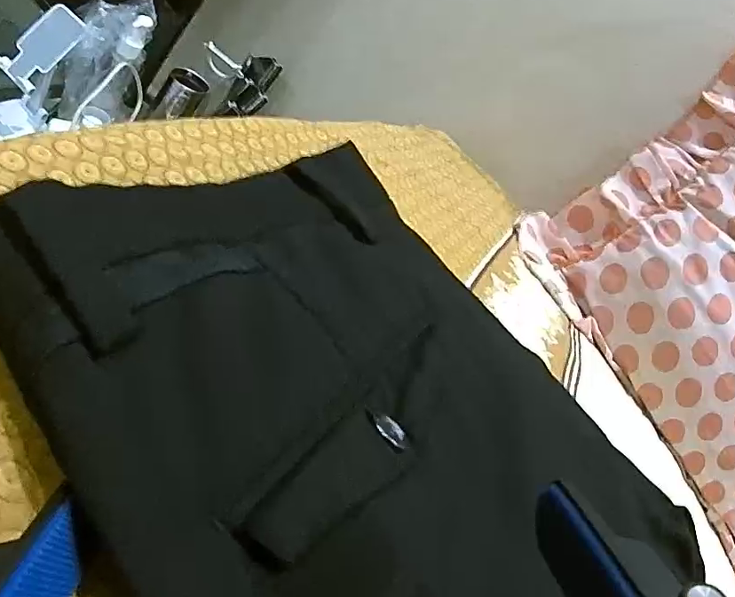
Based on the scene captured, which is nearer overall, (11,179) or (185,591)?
(185,591)

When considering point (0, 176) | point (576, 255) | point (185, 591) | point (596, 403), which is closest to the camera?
point (185, 591)

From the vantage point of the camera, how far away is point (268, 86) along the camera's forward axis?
0.706 meters

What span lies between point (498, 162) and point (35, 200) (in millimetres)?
585

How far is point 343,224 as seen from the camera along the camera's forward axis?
0.239 meters

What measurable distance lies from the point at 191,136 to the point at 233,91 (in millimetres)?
492

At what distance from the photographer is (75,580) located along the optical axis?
89mm

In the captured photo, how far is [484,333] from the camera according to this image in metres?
0.256

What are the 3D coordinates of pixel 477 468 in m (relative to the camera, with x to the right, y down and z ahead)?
(0.041, 0.062, 0.190)

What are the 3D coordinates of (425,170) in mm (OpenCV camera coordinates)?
(49, -107, 447)

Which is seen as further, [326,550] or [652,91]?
[652,91]

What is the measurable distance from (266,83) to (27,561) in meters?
0.715

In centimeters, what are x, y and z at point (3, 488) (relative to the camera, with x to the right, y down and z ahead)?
(-8.1, 4.2, 9.7)

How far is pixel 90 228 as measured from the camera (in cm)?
12.6

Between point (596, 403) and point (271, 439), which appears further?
point (596, 403)

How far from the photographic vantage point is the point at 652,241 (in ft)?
1.532

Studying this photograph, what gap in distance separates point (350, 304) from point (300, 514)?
3.56 inches

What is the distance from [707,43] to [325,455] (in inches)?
24.80

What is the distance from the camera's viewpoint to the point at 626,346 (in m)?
0.483

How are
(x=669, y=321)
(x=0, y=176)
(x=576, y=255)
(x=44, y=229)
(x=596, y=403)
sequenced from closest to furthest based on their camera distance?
(x=44, y=229) → (x=0, y=176) → (x=596, y=403) → (x=669, y=321) → (x=576, y=255)

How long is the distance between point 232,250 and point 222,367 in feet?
0.154

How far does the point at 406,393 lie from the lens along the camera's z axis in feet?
0.614

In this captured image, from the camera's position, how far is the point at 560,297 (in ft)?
1.594
